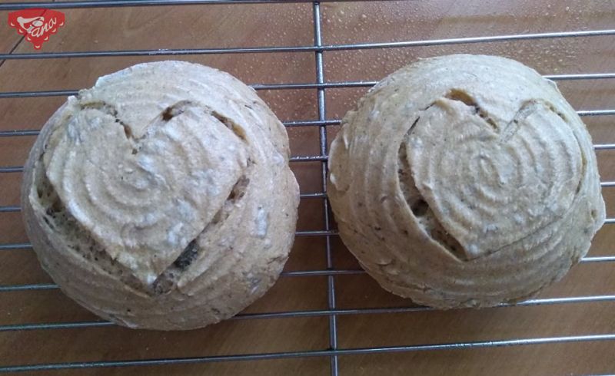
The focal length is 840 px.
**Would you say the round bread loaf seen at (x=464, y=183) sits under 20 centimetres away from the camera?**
no

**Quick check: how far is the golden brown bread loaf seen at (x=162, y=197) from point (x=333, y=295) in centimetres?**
17.7 centimetres

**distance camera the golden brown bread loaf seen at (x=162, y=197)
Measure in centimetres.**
50.4 centimetres

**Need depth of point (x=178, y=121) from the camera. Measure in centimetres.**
51.3 centimetres

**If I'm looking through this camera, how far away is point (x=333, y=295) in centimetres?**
62.4 centimetres

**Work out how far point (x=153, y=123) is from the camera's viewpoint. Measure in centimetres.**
51.3 centimetres

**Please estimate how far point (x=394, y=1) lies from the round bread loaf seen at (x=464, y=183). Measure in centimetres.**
20.4 centimetres

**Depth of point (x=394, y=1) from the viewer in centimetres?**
65.5 centimetres

